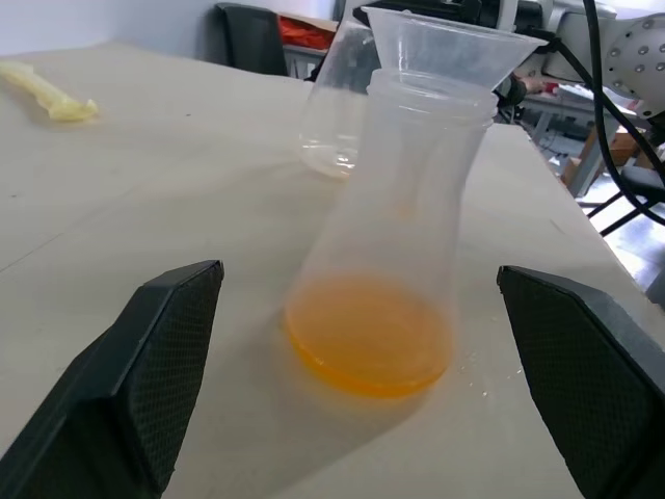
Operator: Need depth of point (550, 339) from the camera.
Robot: 7.9 centimetres
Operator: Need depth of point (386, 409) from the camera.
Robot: 17.2 centimetres
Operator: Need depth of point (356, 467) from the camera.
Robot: 14.9 centimetres
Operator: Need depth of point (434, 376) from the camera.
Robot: 19.1 centimetres
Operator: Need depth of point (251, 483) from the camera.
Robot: 13.7 centimetres
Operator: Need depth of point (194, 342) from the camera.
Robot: 8.0 centimetres
